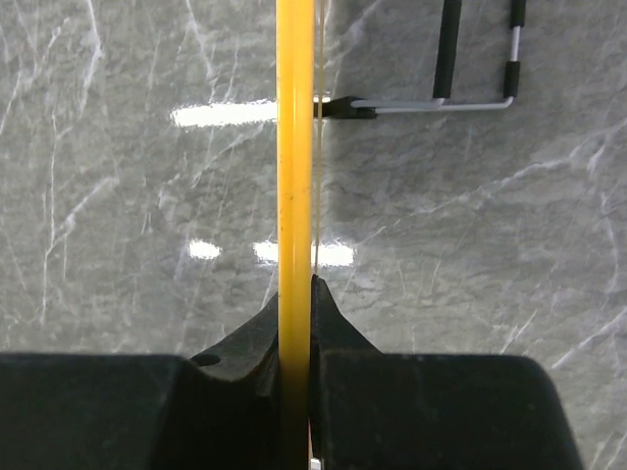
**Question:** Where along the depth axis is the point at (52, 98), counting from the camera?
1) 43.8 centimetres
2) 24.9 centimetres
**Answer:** 1

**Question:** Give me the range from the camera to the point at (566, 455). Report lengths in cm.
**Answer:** 2.9 centimetres

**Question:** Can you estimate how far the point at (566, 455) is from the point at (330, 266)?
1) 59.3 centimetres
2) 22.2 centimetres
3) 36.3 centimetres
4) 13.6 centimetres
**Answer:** 3

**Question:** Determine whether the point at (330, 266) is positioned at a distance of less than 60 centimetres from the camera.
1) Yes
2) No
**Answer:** 1

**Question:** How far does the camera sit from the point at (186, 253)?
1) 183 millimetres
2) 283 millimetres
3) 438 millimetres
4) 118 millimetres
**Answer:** 3

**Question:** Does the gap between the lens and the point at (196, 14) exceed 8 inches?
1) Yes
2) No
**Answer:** 1

